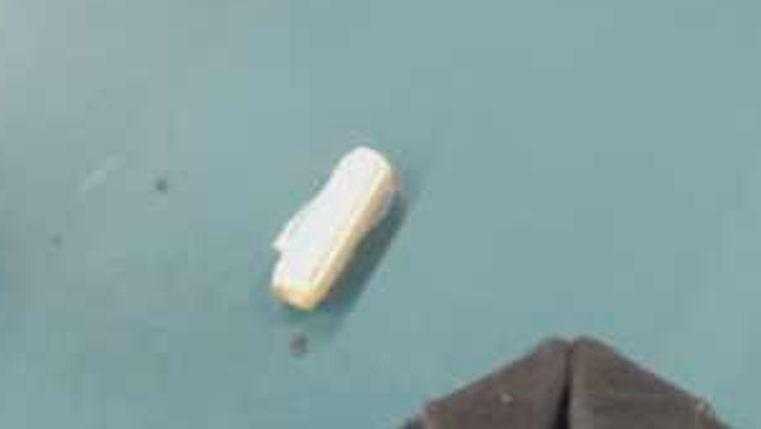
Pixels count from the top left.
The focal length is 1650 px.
Please, the length of the rod? A rough figure will do. Say it as you would aloud.
Answer:
one inch
